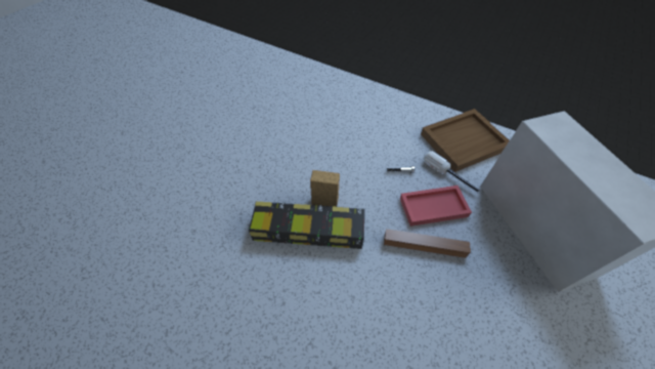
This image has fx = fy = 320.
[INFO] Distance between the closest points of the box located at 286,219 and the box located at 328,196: 15 millimetres
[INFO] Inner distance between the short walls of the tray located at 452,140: 98 millimetres
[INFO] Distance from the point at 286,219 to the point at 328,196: 68 millimetres
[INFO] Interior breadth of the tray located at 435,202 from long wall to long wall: 39 millimetres
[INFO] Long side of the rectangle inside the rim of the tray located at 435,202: 79 millimetres
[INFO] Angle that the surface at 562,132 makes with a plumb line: 90 deg
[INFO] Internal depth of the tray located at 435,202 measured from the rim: 8 millimetres
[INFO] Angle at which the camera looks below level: 53 deg
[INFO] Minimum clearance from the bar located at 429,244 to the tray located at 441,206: 20 millimetres
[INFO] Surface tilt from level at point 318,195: 90 deg
